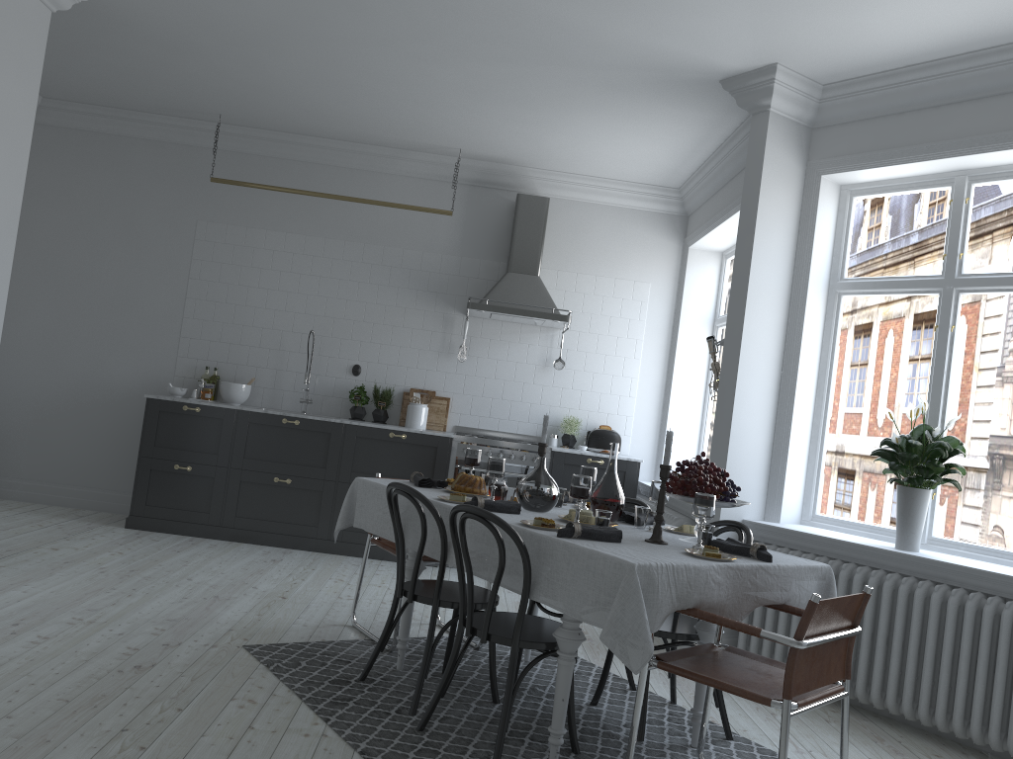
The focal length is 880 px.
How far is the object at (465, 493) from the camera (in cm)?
427.5
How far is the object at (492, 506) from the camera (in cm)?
367.7
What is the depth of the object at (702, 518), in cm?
329.0
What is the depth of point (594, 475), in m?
4.15
